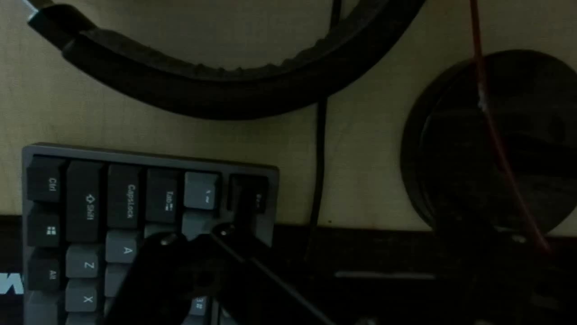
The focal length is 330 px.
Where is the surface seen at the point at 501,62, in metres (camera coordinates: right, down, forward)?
(0.121, -0.058, 0.188)

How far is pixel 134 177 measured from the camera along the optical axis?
16.3cm

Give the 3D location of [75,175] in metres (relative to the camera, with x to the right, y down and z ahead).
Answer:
(-0.104, 0.006, 0.161)

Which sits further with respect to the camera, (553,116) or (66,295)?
(553,116)

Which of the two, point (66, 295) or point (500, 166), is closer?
point (66, 295)

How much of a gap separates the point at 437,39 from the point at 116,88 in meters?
0.181

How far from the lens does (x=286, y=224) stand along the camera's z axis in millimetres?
210

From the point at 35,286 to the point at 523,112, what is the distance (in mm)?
284

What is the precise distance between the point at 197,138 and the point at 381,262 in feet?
0.476

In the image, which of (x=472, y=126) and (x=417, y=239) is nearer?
(x=472, y=126)

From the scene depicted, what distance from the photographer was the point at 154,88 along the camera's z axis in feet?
0.480

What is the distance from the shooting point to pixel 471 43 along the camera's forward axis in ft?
0.671

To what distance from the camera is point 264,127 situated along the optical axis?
0.647 feet

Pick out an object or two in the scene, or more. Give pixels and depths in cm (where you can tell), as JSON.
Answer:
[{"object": "keyboard", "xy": [123, 196], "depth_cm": 16.4}, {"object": "dark escape key", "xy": [260, 187]}]

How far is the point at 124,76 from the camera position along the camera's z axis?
0.142 m

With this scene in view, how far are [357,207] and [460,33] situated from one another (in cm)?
12.5

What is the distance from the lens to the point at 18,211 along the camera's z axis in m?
0.190

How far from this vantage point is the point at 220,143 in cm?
19.5
